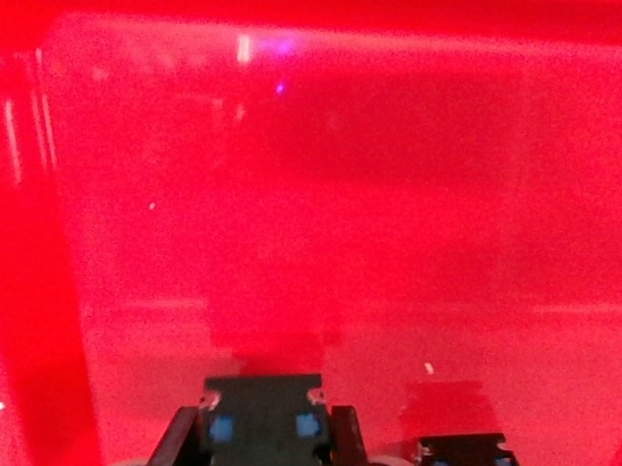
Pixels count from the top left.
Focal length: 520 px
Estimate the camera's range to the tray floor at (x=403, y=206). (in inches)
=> 6.2 in
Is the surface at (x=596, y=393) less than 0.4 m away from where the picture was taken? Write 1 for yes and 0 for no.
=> 1
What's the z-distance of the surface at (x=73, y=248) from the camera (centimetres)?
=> 15.8 cm
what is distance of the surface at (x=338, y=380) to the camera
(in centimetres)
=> 18.2 cm
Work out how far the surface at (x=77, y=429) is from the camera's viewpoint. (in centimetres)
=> 17.9 cm
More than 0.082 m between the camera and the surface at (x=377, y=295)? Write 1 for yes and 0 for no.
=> 1
